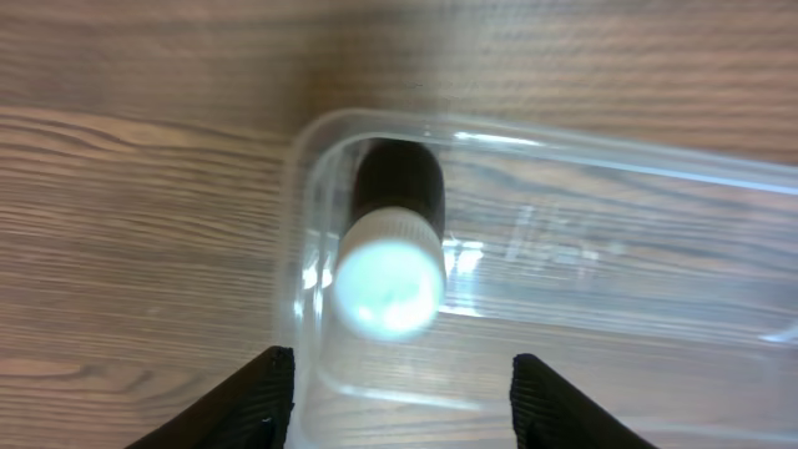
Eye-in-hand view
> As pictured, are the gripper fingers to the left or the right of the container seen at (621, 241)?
left
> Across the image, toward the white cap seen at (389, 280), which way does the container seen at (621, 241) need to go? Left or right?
left
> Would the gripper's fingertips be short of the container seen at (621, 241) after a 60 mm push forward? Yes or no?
yes
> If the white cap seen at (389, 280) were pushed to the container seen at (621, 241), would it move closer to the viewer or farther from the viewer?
farther
